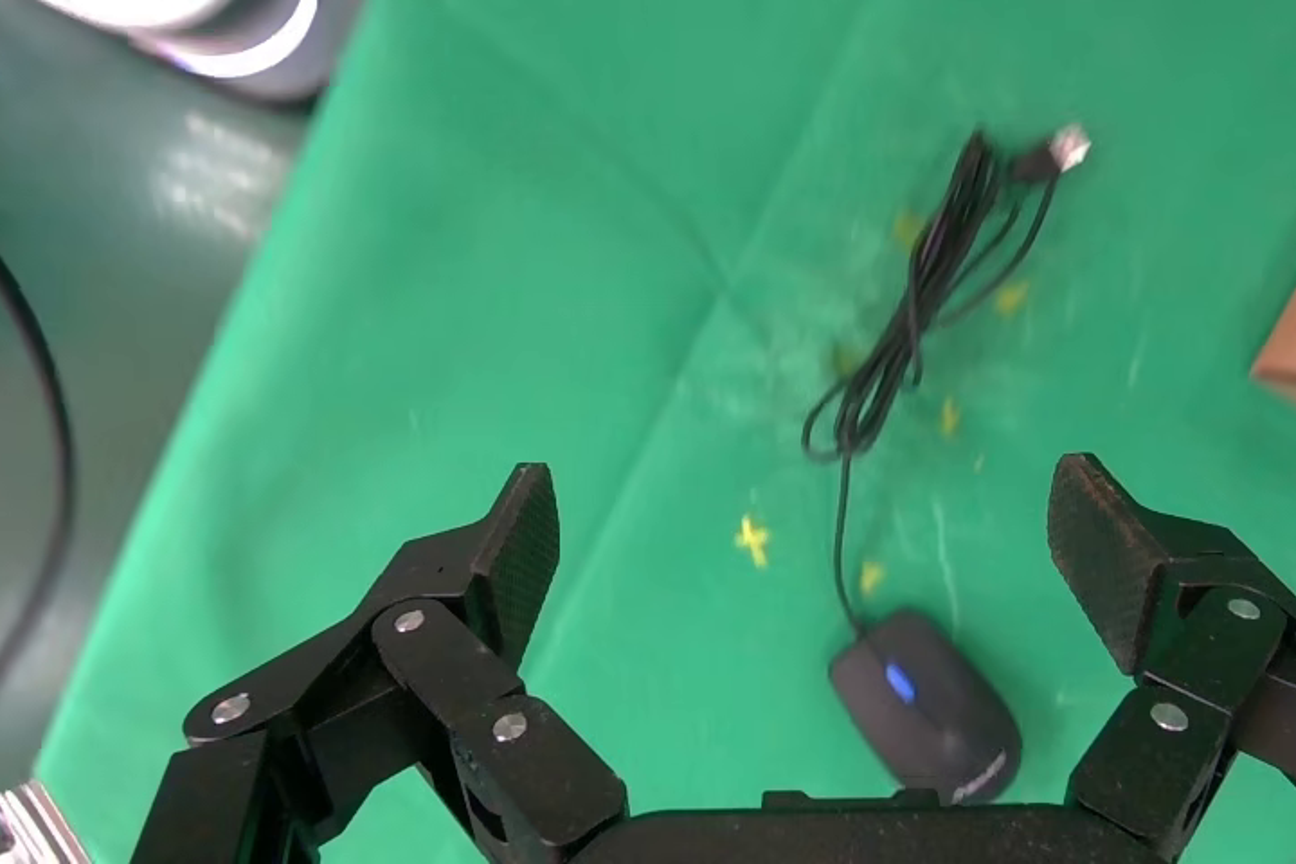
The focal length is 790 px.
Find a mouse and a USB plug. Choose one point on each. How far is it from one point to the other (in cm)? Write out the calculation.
Mouse: pixel (926, 702), depth ≈ 35.1 cm
USB plug: pixel (1066, 146), depth ≈ 31.5 cm
Gap in the image plane ≈ 24.1 cm
Depth gap = 35.1 - 31.5 = 3.6 cm
Total distance = √(gap in the image plane² + depth gap²) = √(24.1² + 3.6²) = 24.4 cm
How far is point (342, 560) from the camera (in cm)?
30.5
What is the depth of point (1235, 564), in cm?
11.2
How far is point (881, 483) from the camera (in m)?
0.34
